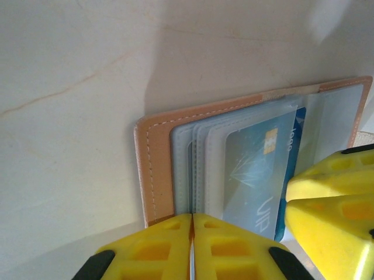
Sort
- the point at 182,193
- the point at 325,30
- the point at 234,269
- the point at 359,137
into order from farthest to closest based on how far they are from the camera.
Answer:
the point at 359,137, the point at 325,30, the point at 182,193, the point at 234,269

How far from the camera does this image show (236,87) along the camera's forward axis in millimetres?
92

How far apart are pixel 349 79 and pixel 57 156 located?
0.16m

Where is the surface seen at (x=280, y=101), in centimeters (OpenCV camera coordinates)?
(4.1, -1.7, 10.2)

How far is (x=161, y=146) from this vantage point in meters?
0.07

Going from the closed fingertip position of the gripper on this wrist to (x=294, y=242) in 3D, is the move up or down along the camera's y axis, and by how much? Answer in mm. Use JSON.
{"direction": "down", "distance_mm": 46}

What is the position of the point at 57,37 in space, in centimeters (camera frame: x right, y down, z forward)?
(-3.2, -2.5, 5.5)

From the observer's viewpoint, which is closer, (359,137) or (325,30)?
(325,30)

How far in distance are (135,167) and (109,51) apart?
38mm

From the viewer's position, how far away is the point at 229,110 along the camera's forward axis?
8.9 cm

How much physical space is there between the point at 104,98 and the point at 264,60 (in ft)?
0.22

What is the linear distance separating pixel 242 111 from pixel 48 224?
0.251ft

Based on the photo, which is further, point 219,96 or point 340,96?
point 340,96

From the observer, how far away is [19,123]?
0.06 meters

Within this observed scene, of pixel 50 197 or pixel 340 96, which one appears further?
pixel 340 96

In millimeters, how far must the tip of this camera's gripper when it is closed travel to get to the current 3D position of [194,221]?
13

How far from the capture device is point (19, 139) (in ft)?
0.19

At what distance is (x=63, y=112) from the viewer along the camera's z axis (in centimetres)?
6.1

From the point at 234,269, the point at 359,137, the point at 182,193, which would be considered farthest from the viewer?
the point at 359,137

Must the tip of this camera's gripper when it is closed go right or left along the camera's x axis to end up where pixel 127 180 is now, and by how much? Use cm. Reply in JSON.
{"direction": "left", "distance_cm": 2.2}

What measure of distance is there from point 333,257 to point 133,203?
7.8 cm

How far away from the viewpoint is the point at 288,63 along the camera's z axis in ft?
0.34

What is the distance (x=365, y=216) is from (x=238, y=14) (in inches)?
3.55

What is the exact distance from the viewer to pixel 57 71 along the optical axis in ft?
0.19

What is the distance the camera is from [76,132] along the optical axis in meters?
0.07

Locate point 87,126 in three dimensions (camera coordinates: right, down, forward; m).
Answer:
(-0.029, -0.004, 0.066)

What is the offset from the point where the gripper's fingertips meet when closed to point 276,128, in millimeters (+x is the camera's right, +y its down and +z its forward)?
(38, -40, 8)
